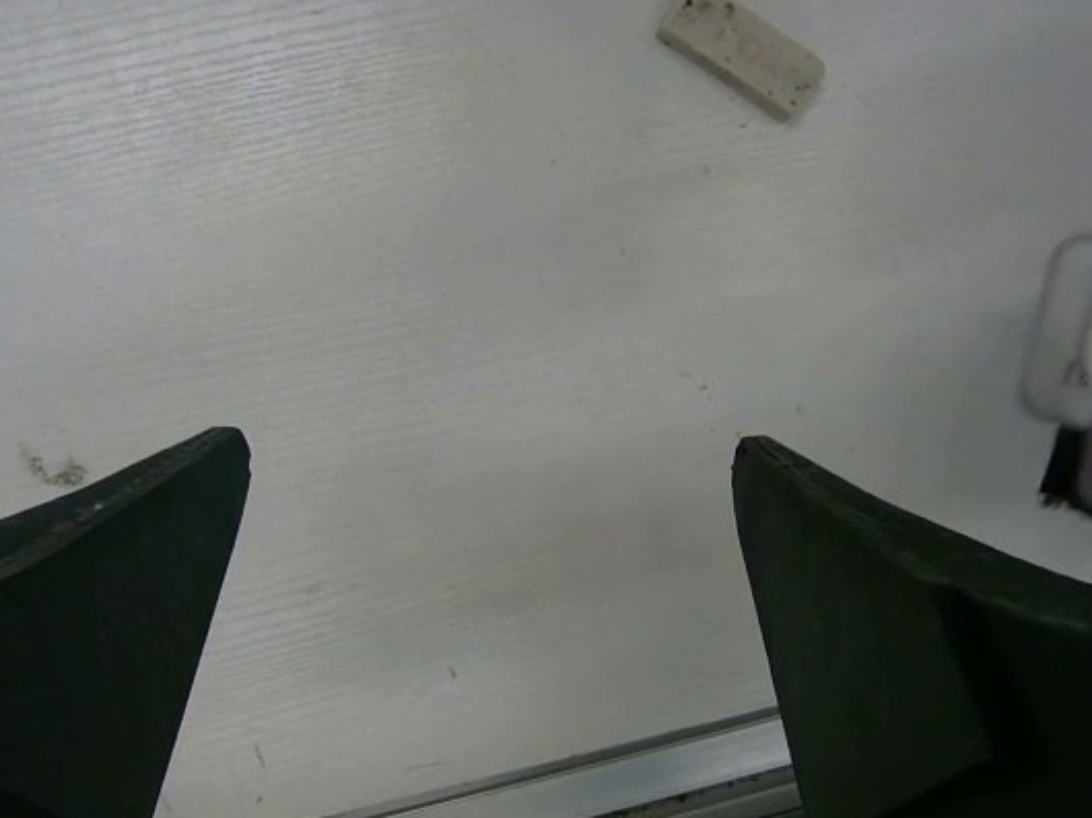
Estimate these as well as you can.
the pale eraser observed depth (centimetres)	25.8
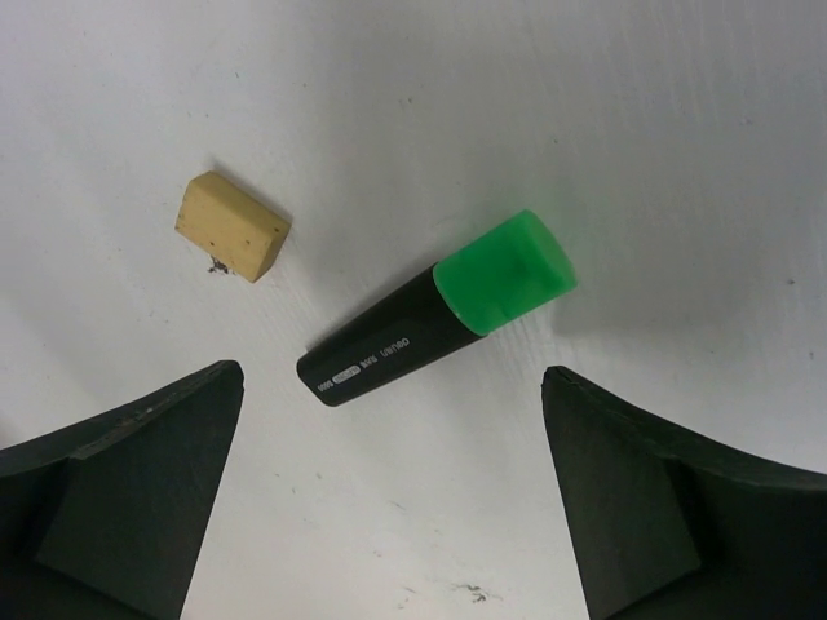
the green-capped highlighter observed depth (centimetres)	13.6
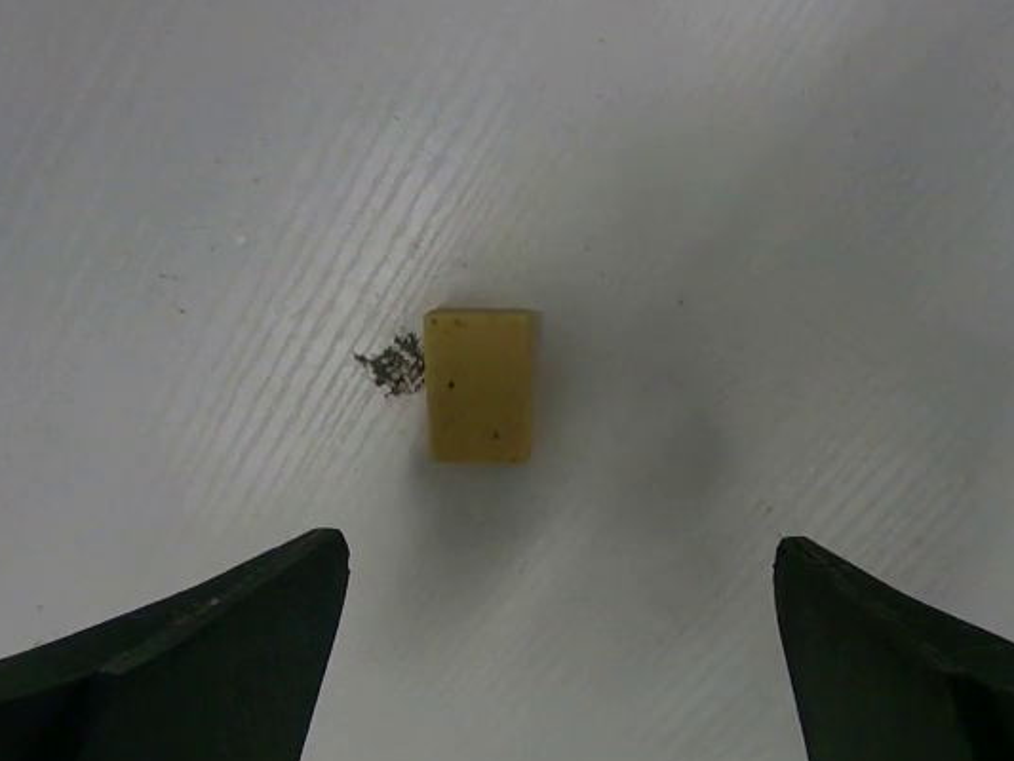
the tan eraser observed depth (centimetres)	15.0
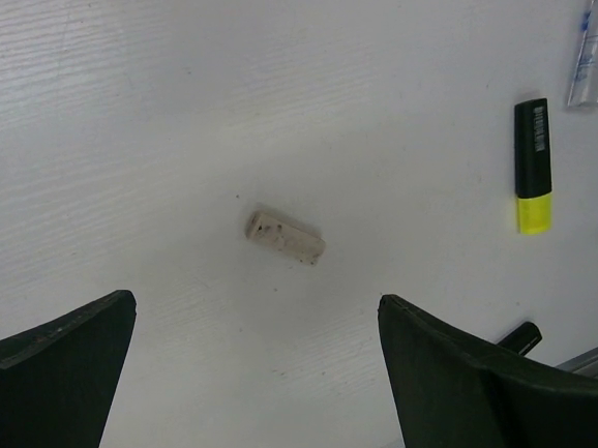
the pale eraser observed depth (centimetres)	27.4
